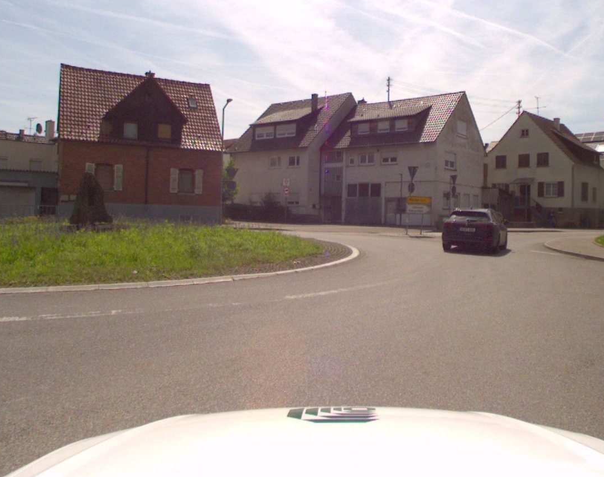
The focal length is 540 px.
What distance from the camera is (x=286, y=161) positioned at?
45912mm

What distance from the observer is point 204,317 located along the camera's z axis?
7.05m

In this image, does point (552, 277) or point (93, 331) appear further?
point (552, 277)

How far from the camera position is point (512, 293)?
30.1ft

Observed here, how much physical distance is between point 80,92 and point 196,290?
2858 cm

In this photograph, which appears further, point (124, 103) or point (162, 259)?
point (124, 103)

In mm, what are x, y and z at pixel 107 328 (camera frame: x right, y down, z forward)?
(-2246, 1022, 6461)

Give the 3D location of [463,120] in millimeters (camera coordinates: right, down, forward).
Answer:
(13114, -9449, 42761)

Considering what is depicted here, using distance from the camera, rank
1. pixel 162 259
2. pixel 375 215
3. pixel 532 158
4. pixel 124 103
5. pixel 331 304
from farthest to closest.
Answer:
pixel 532 158
pixel 375 215
pixel 124 103
pixel 162 259
pixel 331 304

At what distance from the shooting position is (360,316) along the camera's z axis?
727 centimetres

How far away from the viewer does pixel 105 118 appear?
32.7m

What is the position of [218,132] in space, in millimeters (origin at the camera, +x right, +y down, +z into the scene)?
(-5457, -6901, 35532)

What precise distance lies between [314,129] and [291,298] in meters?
38.6

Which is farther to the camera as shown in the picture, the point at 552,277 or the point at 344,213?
the point at 344,213

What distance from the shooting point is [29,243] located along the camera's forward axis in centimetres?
1262

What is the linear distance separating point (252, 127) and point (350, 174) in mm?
12863

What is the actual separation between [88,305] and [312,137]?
3818cm

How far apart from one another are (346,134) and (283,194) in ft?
24.2

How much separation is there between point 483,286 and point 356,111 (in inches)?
1579

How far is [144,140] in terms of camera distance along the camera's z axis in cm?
3268

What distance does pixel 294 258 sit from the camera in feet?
41.1

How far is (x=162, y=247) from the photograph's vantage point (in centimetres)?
1225

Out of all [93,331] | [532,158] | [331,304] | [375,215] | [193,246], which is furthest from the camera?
[532,158]
